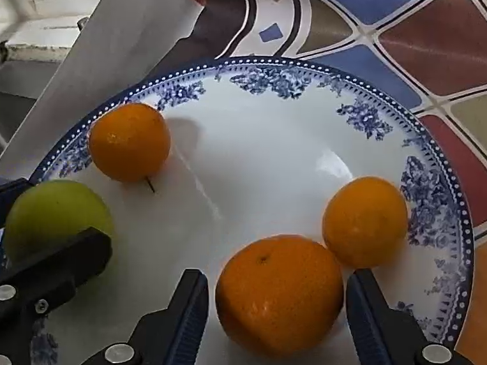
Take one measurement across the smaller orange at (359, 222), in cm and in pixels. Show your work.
Actual size ≈ 3.2 cm
Endpoints: (322, 222), (408, 222)
Apparent size = 408 - 322 = 86 px
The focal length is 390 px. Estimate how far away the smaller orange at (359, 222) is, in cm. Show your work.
Distance = focal length * actual size / apparent size = 390 * 3.2 / 86 = 14.5 cm
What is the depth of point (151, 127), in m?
0.175
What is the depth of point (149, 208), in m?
0.179
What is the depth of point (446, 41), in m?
0.215
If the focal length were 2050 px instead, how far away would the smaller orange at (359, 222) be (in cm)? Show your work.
Distance = focal length * actual size / apparent size = 2050 * 3.2 / 86 = 76.3 cm
